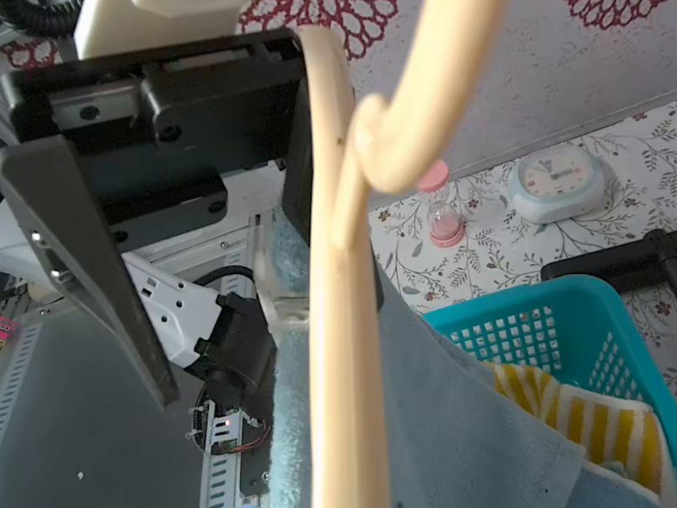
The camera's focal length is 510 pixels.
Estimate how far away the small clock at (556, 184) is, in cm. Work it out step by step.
Actual span ≈ 9.1 cm
Endpoints: (547, 148), (566, 217)
Span in pixels = √((566 - 547)² + (217 - 148)²) = 72 px
Distance from the camera = focal length · actual span / span in pixels = 510 · 9.1 / 72 = 64.5 cm
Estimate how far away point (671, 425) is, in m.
0.35
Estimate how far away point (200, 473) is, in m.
0.58
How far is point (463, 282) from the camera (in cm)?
61.2
